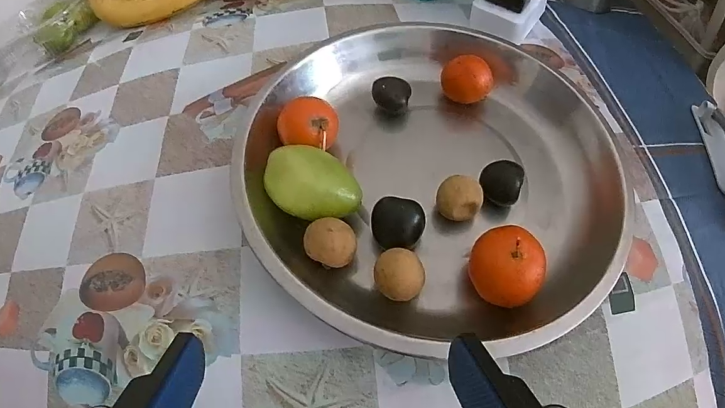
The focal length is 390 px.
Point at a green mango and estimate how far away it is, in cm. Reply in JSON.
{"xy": [306, 180], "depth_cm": 19.1}
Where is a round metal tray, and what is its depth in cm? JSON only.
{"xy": [536, 121], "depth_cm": 22.9}
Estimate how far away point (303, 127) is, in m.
0.214
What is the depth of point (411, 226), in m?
0.188
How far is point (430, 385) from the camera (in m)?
0.169
